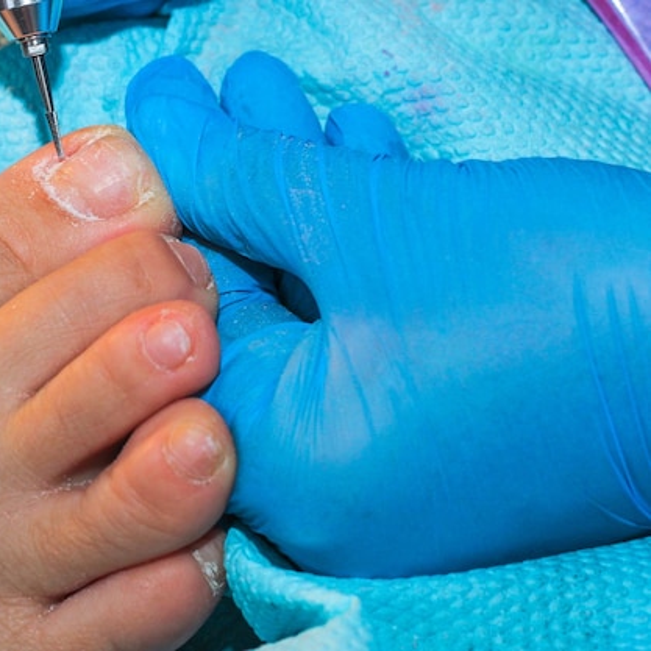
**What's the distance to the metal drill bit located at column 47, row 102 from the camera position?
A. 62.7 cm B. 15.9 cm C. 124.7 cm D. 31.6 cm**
D. 31.6 cm

